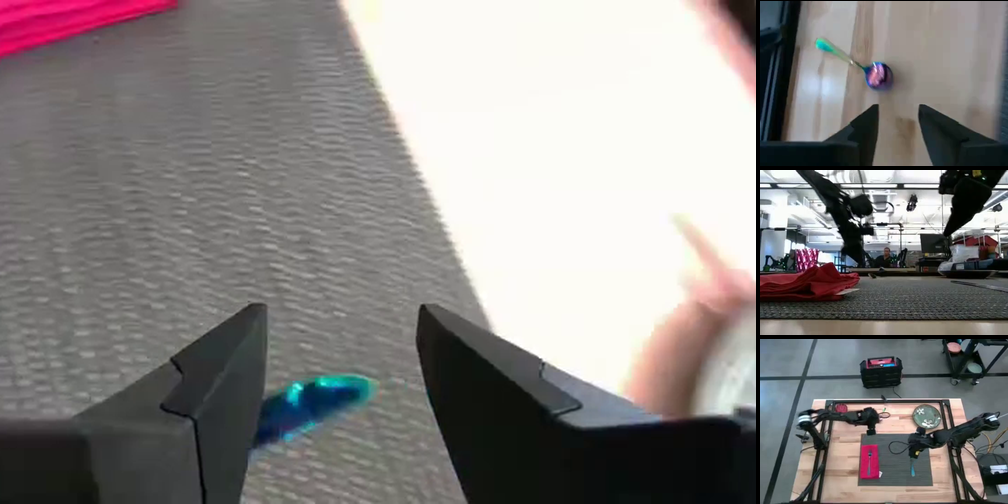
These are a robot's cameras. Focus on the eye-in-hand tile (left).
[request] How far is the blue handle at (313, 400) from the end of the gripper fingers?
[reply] About 4.6 in from the blue handle at (313, 400).
